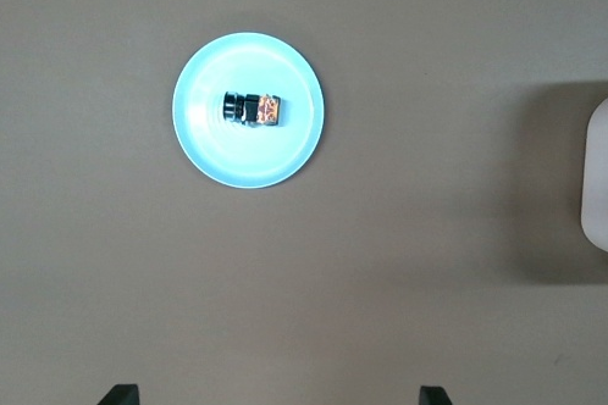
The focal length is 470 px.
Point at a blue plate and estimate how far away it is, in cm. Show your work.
Location: (241, 155)
Opposite edges: (248, 33), (248, 187)
Apparent size = 187 − 33 = 154 px
Actual size ≈ 18.4 cm
Distance = focal length × actual size / apparent size = 470 × 18.4 / 154 = 56.2 cm
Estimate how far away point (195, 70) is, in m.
0.573
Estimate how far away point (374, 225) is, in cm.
61.3
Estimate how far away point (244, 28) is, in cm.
57.6
